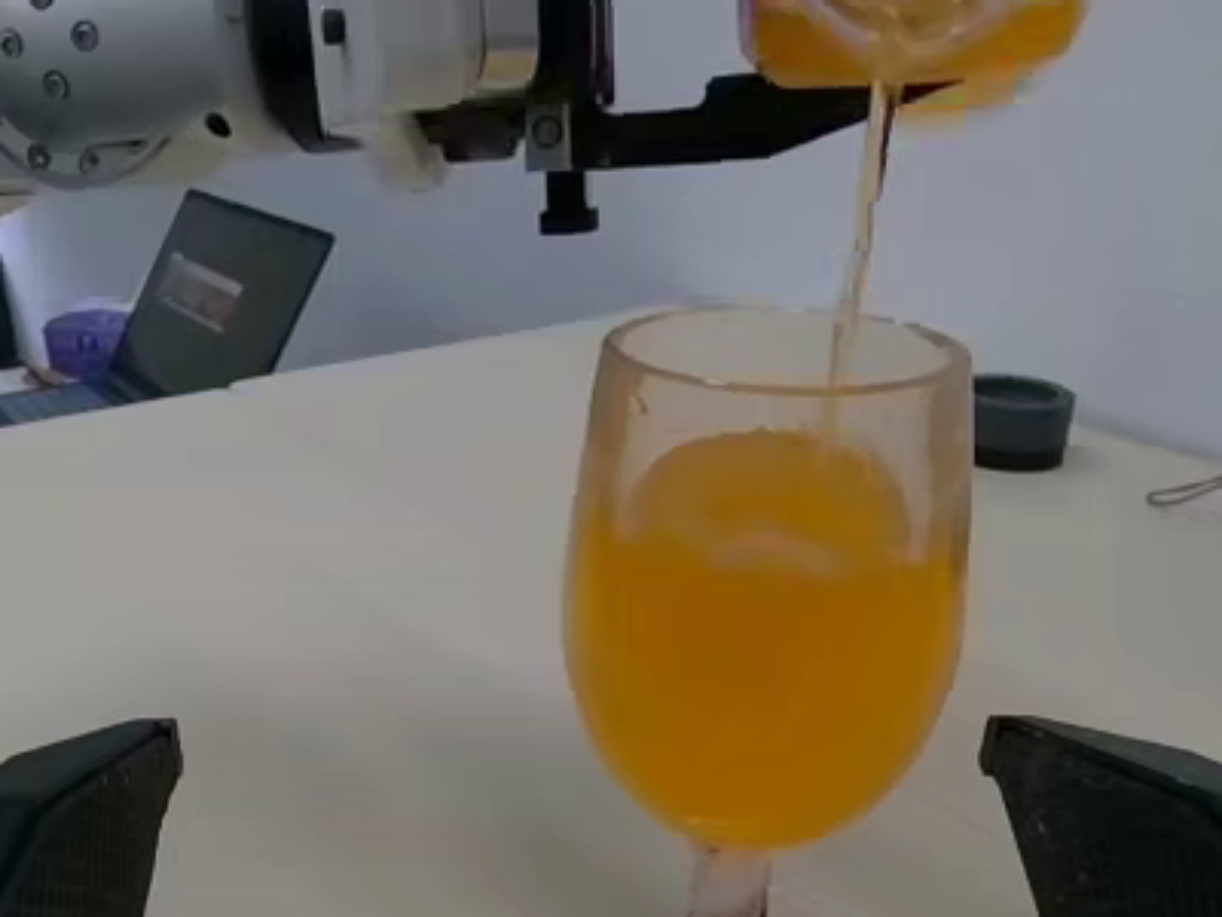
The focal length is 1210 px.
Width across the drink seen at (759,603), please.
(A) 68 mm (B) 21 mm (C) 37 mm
A
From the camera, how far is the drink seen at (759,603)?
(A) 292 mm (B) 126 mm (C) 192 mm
C
